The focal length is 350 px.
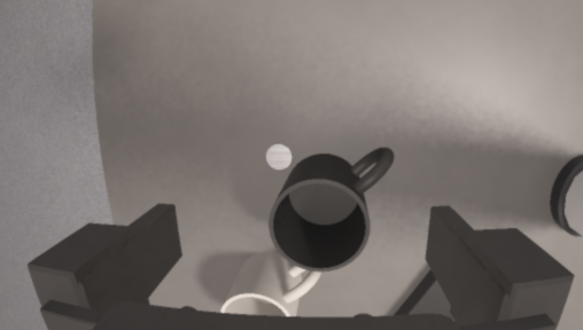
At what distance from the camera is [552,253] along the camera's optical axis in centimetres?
30.1

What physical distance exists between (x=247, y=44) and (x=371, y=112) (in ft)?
0.415

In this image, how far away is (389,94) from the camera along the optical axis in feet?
0.951

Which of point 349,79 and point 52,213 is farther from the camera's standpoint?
point 52,213

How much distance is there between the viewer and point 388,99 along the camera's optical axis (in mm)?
291

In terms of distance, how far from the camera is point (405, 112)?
11.48 inches

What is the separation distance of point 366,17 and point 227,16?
0.406ft

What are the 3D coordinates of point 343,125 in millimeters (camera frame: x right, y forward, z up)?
(46, 302, 35)

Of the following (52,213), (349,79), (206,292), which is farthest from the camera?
(52,213)

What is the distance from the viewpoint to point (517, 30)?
0.844ft

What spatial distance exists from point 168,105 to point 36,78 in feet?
4.970

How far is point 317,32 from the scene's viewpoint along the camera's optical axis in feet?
0.938

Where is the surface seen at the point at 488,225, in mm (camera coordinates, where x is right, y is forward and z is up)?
(197, 304, -60)

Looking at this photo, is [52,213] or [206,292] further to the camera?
[52,213]

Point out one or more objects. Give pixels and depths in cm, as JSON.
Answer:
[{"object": "mug", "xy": [326, 211], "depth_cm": 31.8}, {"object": "coin", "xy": [279, 156], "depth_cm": 31.4}]

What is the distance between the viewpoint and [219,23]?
0.295 meters

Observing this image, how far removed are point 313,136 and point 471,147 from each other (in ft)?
0.482

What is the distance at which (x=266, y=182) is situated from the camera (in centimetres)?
32.3
